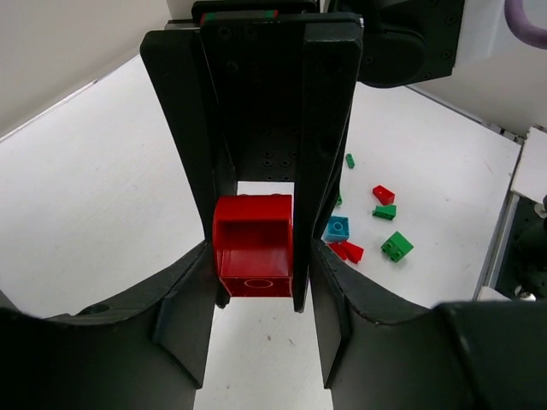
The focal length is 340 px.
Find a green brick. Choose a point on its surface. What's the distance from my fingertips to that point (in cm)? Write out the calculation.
Where the fingertips would meet: at (262, 246), depth ~ 14.9 cm
Green brick: at (396, 247), depth ~ 45.8 cm
Ahead = object depth - fingertip depth = 45.8 - 14.9 = 30.9 cm
Right of the fingertips ~ 17.1 cm
Down from the fingertips ~ 3.5 cm
Total distance = sqrt(ahead**2 + right**2 + down**2) = sqrt(30.9**2 + 17.1**2 + 3.5**2) = 35.5 cm
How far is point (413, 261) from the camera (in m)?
0.481
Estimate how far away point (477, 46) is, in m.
0.195
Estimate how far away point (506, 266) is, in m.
0.489
